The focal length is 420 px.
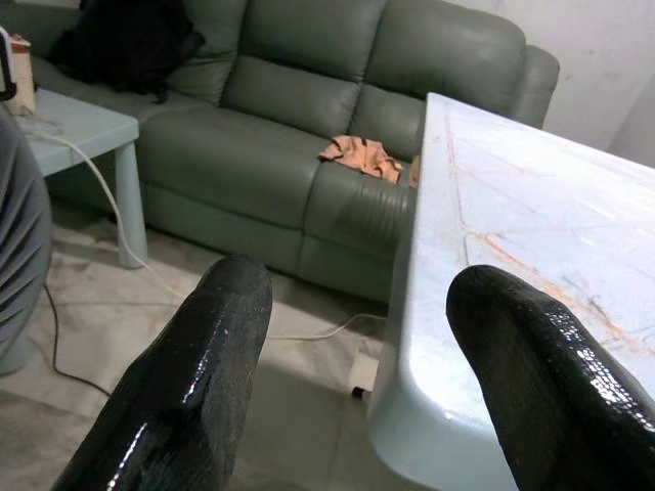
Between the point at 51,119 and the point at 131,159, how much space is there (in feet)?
0.633

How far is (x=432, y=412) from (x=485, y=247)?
15.9cm

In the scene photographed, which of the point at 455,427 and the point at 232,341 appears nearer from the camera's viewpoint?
the point at 232,341

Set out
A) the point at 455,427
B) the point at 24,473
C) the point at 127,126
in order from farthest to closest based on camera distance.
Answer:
the point at 127,126
the point at 24,473
the point at 455,427

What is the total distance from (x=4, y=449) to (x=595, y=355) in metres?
1.055

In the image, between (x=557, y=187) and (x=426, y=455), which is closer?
(x=426, y=455)

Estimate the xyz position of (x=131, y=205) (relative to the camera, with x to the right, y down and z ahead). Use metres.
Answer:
(-0.559, -0.113, 1.145)

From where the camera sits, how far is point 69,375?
3.013 feet

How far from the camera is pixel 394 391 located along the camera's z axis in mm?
175

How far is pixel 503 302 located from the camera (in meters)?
0.082

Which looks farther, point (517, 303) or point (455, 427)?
point (455, 427)

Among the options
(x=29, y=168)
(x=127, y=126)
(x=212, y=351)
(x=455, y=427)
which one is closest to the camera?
(x=212, y=351)

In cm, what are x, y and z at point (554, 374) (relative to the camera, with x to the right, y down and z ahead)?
(3.4, 2.0, 6.4)

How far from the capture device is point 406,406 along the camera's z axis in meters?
0.171

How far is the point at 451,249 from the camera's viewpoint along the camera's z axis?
0.276 metres

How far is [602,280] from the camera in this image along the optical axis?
0.299 meters

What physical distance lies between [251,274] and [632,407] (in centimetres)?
7.0

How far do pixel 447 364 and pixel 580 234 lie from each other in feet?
0.870

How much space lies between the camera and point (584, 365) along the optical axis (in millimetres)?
63

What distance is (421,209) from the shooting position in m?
0.320

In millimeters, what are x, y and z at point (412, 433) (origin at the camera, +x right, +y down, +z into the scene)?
(32, 77, 172)

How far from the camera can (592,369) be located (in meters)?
0.063
